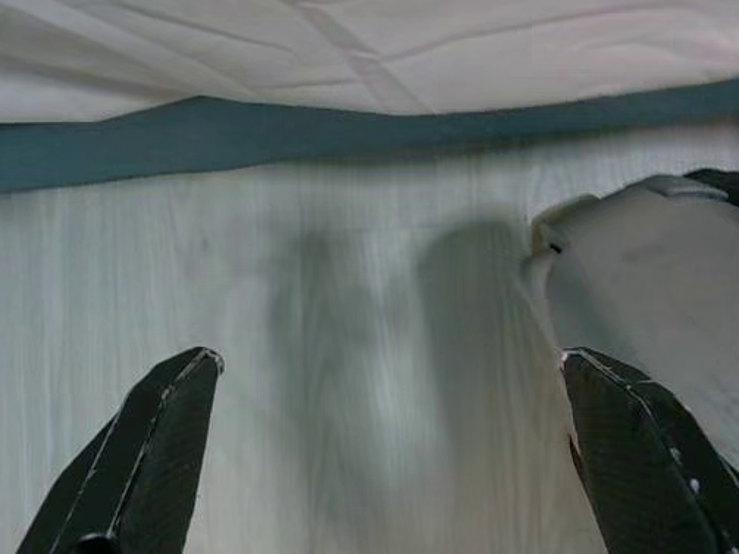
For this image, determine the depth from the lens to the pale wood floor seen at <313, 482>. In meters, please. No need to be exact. 0.53 m
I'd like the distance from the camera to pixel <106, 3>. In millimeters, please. 203 mm
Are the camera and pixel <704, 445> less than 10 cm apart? yep
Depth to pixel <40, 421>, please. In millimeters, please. 594 mm
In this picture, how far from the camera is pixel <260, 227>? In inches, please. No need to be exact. 22 in
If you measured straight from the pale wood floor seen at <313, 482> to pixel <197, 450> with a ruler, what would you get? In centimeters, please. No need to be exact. 46 cm
